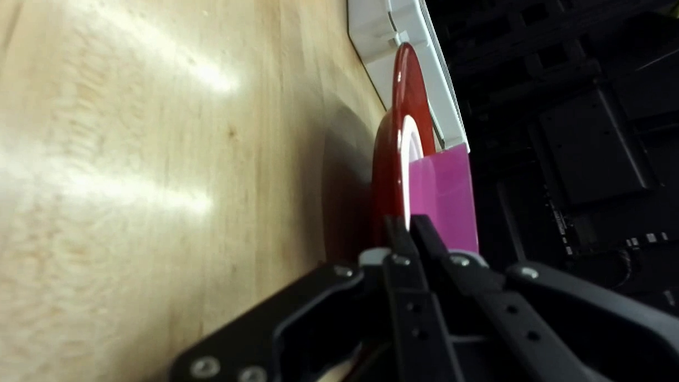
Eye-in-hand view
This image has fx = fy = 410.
Input: Give the depth of the point at [639, 268] relative to the camera.
a: 24.9 centimeters
b: 88.5 centimeters
c: 46.9 centimeters
Output: b
Input: Give the depth of the point at [75, 89] relative to the camera.
a: 13.2 centimeters
b: 9.4 centimeters
c: 18.7 centimeters
Output: b
Input: Give the depth of the point at [440, 351] relative to the camera.
a: 29.3 centimeters
b: 7.8 centimeters
c: 15.2 centimeters
d: 4.0 centimeters
Output: b
